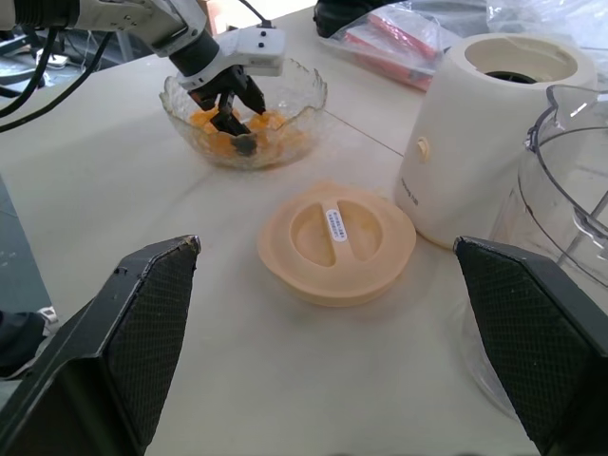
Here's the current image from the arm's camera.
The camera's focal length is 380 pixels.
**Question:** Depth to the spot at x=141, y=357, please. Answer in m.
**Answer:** 0.065 metres

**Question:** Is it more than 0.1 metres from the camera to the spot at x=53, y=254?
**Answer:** Yes

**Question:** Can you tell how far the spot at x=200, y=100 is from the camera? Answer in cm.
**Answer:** 38.9 centimetres

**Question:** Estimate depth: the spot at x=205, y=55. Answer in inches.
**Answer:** 13.7 inches

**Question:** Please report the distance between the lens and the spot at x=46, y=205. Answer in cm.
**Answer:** 39.9 centimetres

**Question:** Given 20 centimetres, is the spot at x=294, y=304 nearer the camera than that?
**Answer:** No

